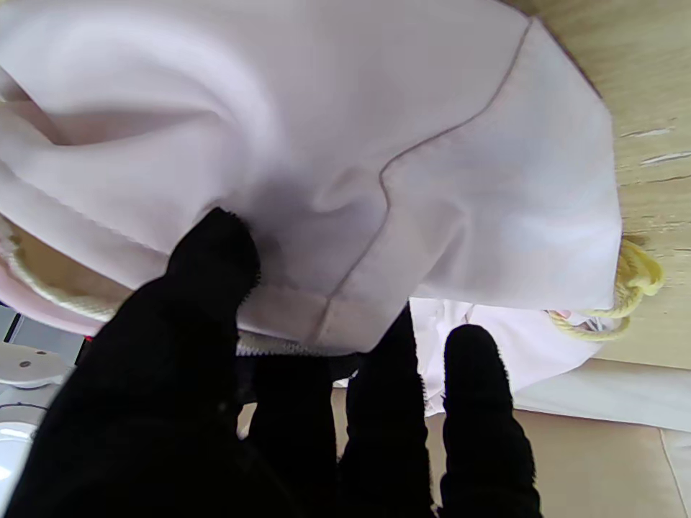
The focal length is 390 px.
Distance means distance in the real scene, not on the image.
The direct distance between pixel (420, 129) and pixel (59, 86) works out to 12 cm.
Along the camera's viewing axis, pixel (16, 375) is 24 cm out.
The camera depth at pixel (301, 303) is 11 cm.
The distance between the lens and pixel (59, 86) is 12 cm.
In camera coordinates, pixel (535, 140) has a depth of 13 cm.
From where the picture was taken, pixel (303, 71) is about 11 cm away.
The distance between the lens and pixel (420, 129) is 12 cm.
The range from the camera to pixel (441, 174) is 13 cm.
